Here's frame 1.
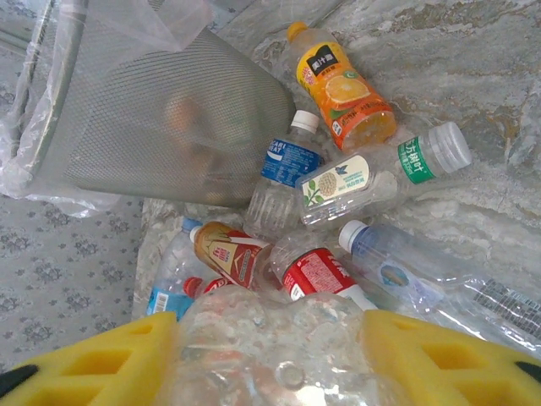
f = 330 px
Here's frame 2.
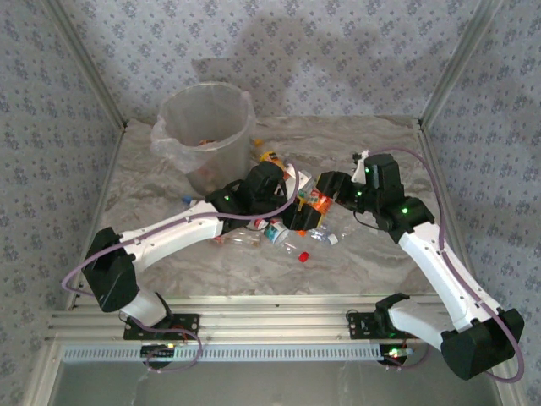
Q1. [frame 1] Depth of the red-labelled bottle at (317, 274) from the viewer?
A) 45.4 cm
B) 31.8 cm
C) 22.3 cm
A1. B

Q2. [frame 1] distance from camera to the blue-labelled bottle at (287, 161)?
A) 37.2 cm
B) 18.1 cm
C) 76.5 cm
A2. A

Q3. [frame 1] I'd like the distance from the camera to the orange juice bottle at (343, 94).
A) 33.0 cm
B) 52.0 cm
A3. A

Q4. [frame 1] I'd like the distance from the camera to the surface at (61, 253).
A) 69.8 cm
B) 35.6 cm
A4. A

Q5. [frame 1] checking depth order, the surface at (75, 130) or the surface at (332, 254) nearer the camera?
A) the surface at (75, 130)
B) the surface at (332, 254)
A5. A

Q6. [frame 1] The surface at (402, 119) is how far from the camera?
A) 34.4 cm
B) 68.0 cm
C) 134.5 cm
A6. A

